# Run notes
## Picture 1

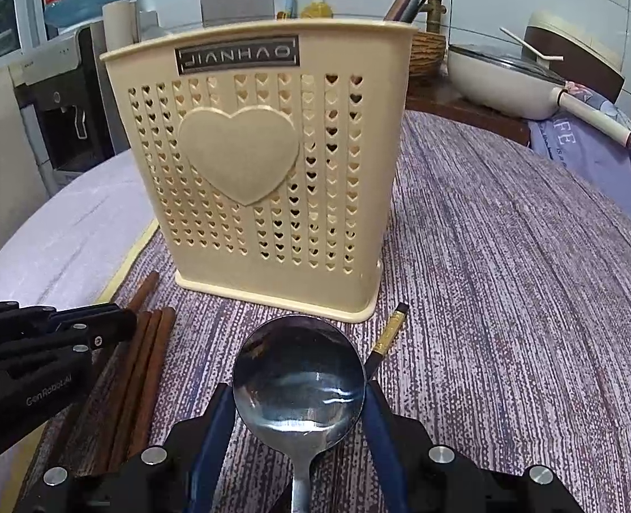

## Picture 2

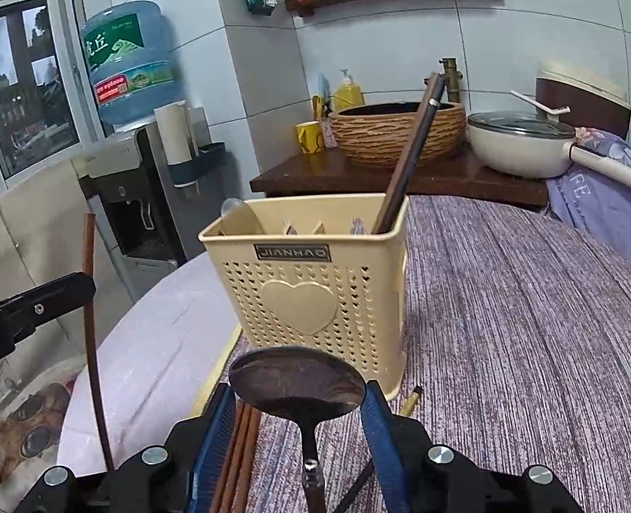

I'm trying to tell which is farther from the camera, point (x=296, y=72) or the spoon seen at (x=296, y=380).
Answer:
Point (x=296, y=72)
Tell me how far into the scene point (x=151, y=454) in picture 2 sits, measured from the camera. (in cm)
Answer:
Approx. 6.6 cm
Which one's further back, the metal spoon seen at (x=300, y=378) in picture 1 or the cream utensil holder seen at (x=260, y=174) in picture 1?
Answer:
The cream utensil holder
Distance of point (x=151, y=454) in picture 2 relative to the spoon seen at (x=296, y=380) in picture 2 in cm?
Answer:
Approx. 5.4 cm
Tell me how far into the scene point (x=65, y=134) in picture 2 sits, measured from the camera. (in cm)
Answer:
Approx. 91.2 cm
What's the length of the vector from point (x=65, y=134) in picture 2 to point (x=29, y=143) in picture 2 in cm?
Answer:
Approx. 13.8 cm
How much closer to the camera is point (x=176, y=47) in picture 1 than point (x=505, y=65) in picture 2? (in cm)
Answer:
75.6 cm
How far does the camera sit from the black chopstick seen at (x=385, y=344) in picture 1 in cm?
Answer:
Approx. 17.8 cm
